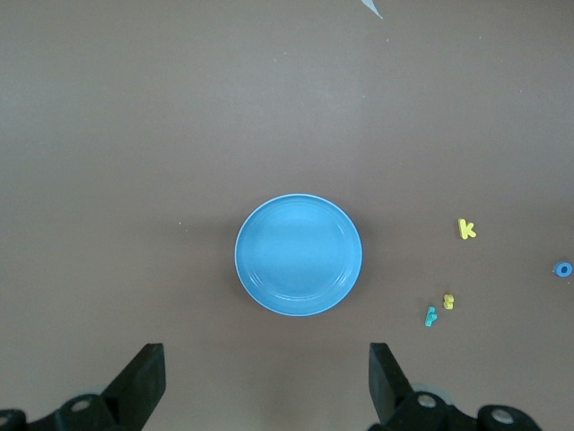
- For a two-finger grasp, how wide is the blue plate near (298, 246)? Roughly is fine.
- 20 cm.
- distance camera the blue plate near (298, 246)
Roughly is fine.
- 56 cm.
